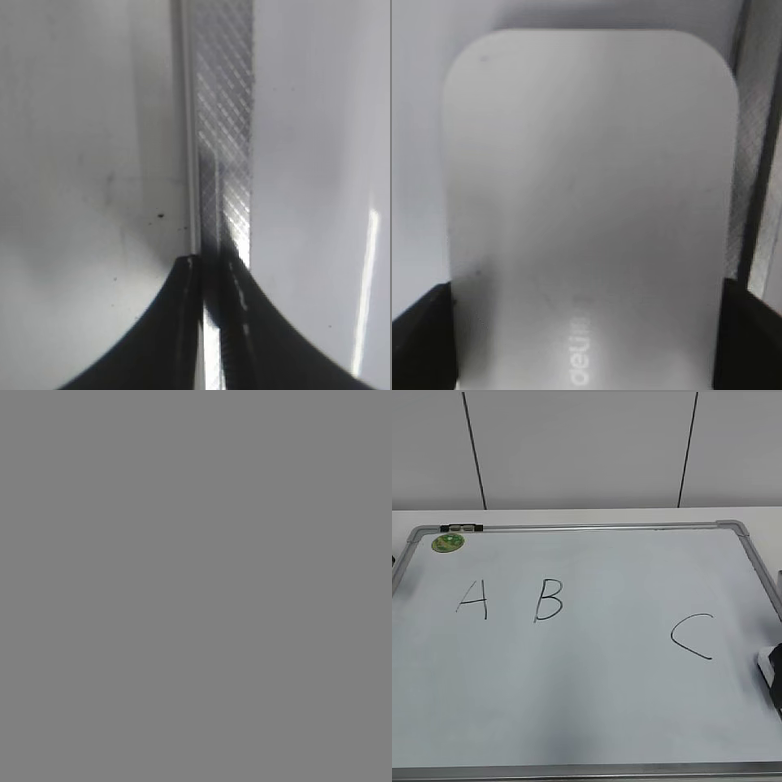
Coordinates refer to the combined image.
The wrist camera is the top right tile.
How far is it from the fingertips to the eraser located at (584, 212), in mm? 33
